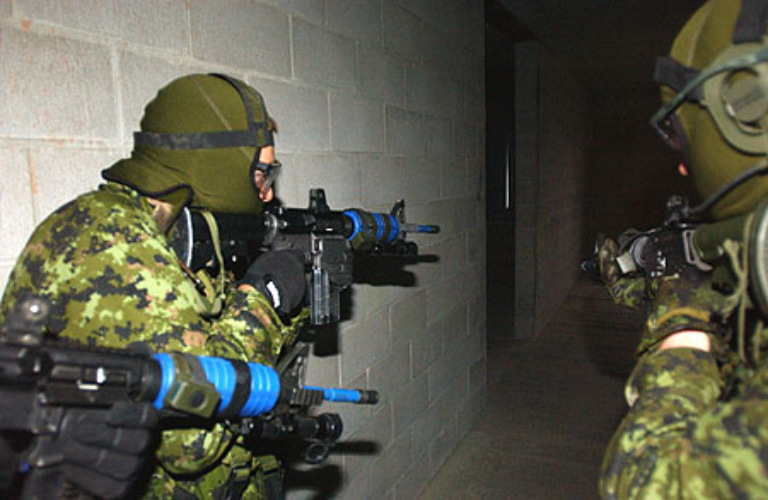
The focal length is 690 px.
How far is the spot at pixel column 55, row 28 located from the spot at pixel column 374, row 122, in metres? Use a full sentence.
The real-world distance between the spot at pixel column 55, row 28 and the spot at pixel column 374, row 122 is approximately 1.03 metres.
How far is the black assault rifle at column 306, row 238 from me, looking through this camera, in metres? Use a full sentence.
From the viewpoint of this photo, the black assault rifle at column 306, row 238 is 1.51 metres away.
The spot at pixel column 374, row 122 or the black glove at column 279, row 279, which one's closer? Use a full sentence.
Out of the black glove at column 279, row 279 and the spot at pixel column 374, row 122, closest to the camera is the black glove at column 279, row 279.
